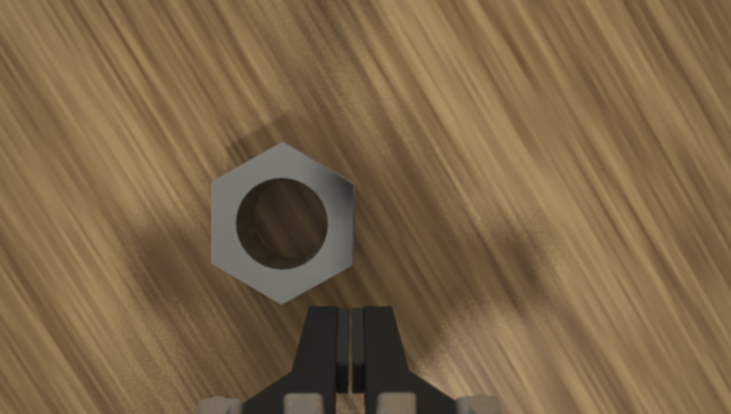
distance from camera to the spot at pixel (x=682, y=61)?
Roughly 122 millimeters from the viewpoint.
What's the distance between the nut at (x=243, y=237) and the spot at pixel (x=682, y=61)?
It's about 119 millimeters.
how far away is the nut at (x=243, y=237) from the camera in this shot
112 millimeters from the camera.
